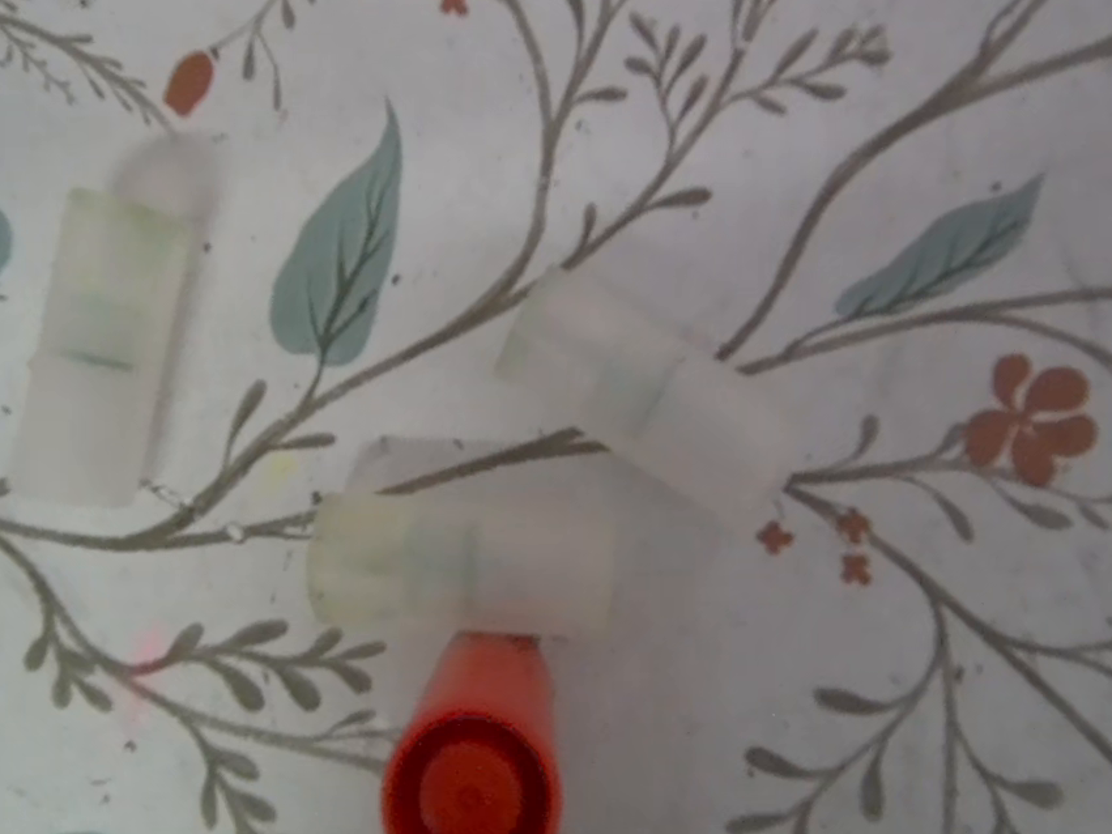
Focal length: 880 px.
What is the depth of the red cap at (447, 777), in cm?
8.1
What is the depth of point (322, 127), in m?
0.118
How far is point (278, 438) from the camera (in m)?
0.117
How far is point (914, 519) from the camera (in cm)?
11.1
